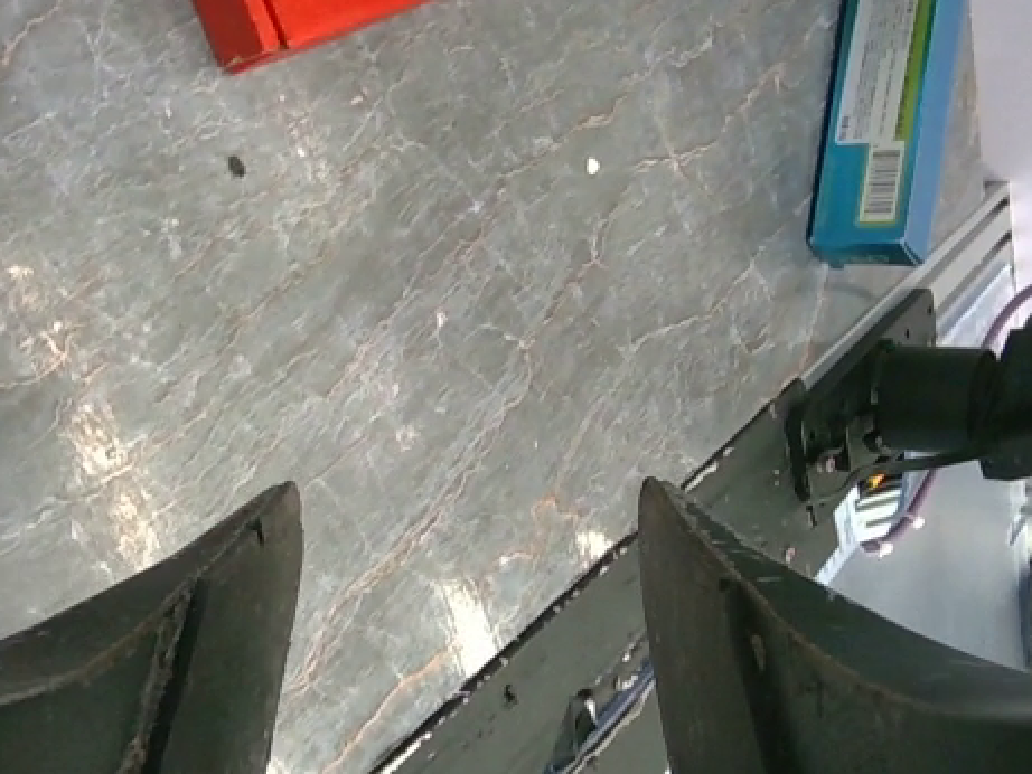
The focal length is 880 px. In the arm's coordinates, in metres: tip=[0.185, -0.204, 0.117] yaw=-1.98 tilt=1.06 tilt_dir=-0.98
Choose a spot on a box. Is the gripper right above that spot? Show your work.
Box: at (905, 10)
Spot straight below the gripper: (180, 446)
Gap right in the image ≈ 0.384 m
Gap up in the image ≈ 0.200 m
Image right, in the arm's axes = (cos(yaw), sin(yaw)) = (cos(-1.98), sin(-1.98)) = (-0.398, -0.917)
Image up, in the arm's axes = (-sin(yaw), cos(yaw)) = (0.917, -0.398)
Move = gap right × image right + gap up × image up = 0.384 × (-0.398, -0.917) + 0.200 × (0.917, -0.398) = (0.031, -0.432) m
New position = tip + move = (0.185, -0.204) + (0.031, -0.432) = (0.216, -0.636) m
Length of the move = √(0.031² + (-0.432)²) = 0.433 m
Lined up (within 0.02 m)? 0.433 ≥ 0.02, so no
